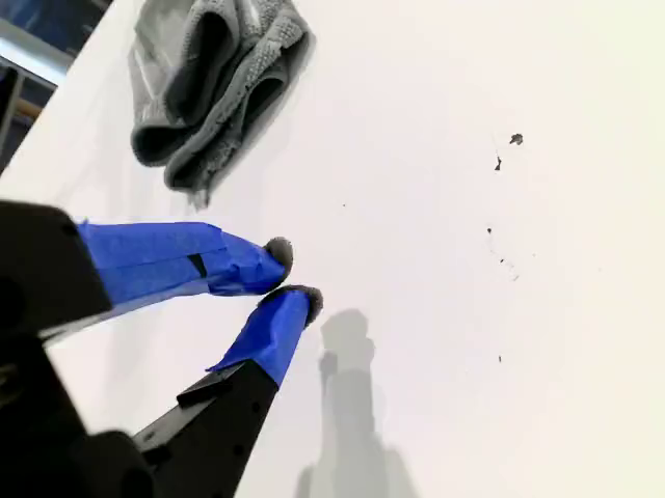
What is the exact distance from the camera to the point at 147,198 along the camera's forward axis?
12.32 inches

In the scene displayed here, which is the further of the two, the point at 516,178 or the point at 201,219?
the point at 201,219

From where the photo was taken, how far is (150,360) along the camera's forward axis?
23.8 centimetres

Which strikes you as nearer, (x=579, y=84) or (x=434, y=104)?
(x=579, y=84)

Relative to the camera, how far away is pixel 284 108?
24.1cm

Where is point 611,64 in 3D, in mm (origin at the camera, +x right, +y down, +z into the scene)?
(80, -53, 137)

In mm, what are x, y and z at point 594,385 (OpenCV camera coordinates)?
(62, 33, 112)

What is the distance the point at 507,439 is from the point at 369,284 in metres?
0.07

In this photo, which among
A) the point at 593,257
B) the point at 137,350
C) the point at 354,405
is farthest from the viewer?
the point at 137,350

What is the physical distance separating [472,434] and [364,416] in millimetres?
36

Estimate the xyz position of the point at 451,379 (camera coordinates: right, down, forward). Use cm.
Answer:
(3.3, 3.7, 13.5)

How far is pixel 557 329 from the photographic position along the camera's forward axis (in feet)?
0.40

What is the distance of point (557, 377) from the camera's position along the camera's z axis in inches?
4.65

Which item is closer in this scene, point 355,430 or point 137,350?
point 355,430

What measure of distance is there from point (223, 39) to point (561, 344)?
0.22 meters

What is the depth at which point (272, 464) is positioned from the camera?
0.17 meters

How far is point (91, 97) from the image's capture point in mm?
515

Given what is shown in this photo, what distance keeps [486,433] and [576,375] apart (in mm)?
27

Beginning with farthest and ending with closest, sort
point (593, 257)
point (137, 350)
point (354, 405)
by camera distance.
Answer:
point (137, 350), point (354, 405), point (593, 257)

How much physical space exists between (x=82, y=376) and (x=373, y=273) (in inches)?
8.25

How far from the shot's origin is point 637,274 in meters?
0.11

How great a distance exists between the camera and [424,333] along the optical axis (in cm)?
14.6

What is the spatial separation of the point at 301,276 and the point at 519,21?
12.2 centimetres
